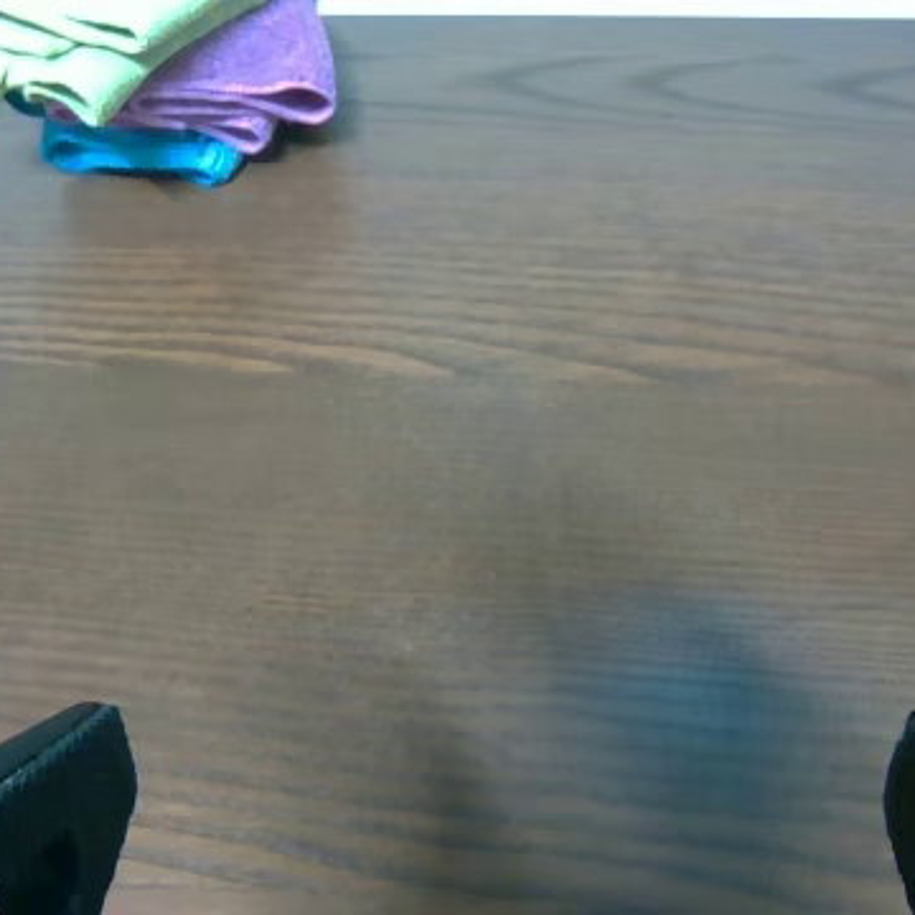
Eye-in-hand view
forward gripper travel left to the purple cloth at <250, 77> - 35 cm
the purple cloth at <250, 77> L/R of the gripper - left
